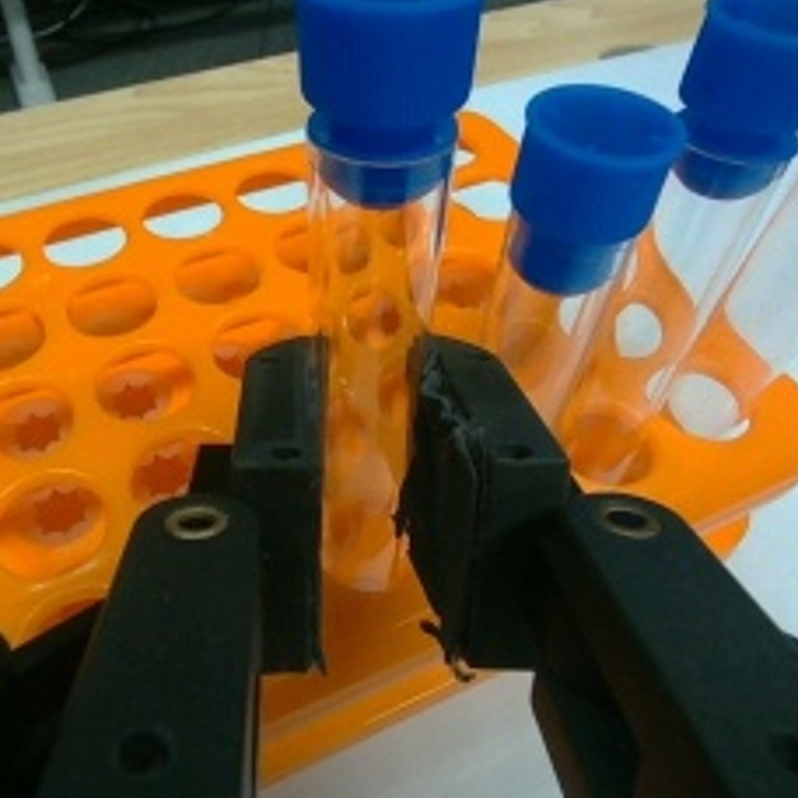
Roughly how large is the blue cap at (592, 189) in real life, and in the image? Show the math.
Actual span ≈ 2.2 cm
Opposite edges: (572, 292), (612, 90)
Apparent span = √((612 − 572)² + (292 − 90)²) = 206 px
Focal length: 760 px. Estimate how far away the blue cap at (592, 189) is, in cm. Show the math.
Distance from the camera = focal length × actual span / apparent span = 760 × 2.2 / 206 = 8.1 cm
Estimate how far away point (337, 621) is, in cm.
9.5
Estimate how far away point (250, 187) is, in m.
0.18
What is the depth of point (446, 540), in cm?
8.2
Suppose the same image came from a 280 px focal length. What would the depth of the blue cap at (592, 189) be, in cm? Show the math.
Distance from the camera = focal length × actual span / apparent span = 280 × 2.2 / 206 = 3.0 cm
